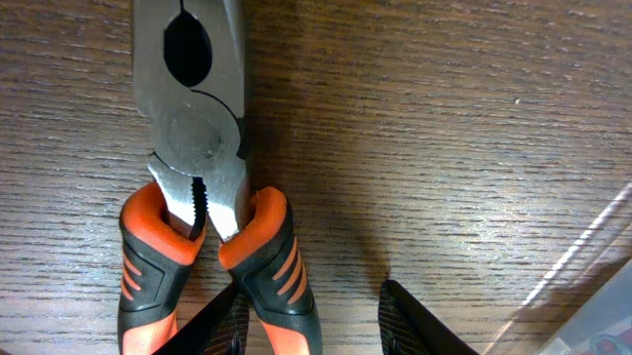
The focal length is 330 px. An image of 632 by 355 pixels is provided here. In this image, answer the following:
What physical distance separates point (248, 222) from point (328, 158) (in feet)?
0.077

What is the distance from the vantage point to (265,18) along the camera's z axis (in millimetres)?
65

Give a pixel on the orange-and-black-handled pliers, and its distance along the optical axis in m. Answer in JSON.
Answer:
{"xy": [202, 169], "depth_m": 0.063}

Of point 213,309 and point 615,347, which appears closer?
point 213,309

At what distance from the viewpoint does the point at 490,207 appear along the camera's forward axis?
3.45 inches

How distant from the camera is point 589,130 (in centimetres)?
7.9

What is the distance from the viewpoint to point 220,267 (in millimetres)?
93

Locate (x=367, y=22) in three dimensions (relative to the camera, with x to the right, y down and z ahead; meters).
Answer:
(0.010, -0.031, 0.066)

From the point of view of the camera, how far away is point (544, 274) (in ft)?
0.327

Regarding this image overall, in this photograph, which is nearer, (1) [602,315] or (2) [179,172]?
(2) [179,172]

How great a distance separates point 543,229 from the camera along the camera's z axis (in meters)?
0.092

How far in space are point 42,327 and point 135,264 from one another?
6.3 cm

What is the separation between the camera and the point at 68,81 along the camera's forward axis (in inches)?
2.69

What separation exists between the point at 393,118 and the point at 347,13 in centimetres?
2.4

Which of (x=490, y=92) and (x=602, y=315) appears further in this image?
(x=602, y=315)

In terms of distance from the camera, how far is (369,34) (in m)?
0.067

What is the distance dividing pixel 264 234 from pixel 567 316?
0.108 metres

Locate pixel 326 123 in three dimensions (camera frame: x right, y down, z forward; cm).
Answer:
(0.2, -1.2, 7.5)
